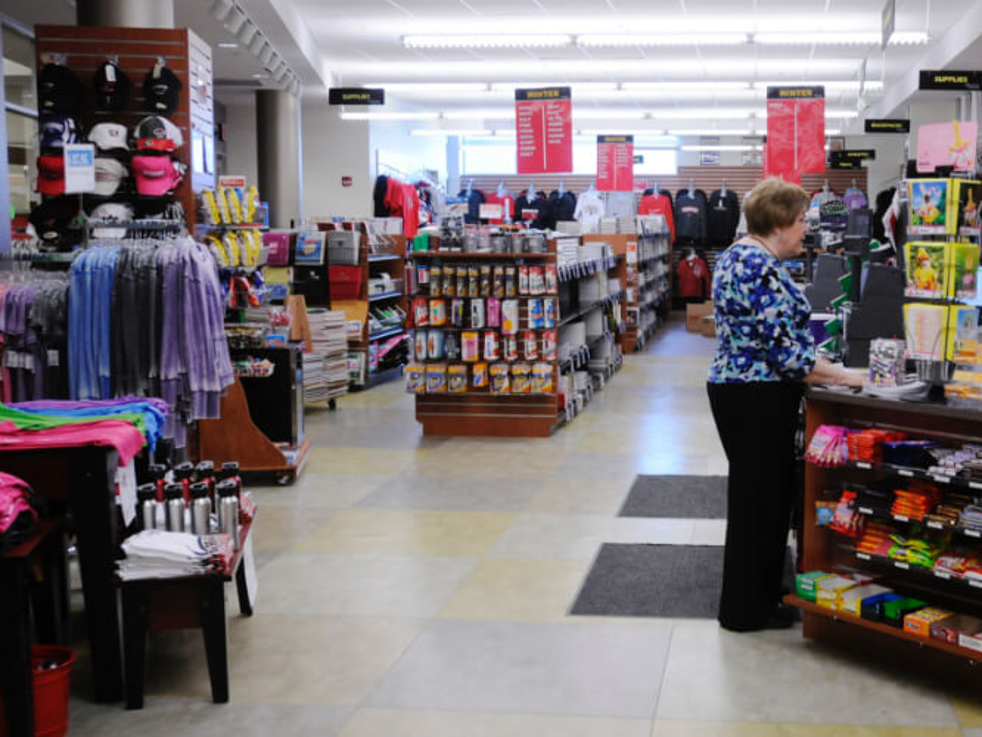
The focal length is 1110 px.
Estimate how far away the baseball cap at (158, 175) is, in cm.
624.6
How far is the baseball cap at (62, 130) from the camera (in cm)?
614.1
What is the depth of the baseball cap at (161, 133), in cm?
621.5
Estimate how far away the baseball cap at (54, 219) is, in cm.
632.4
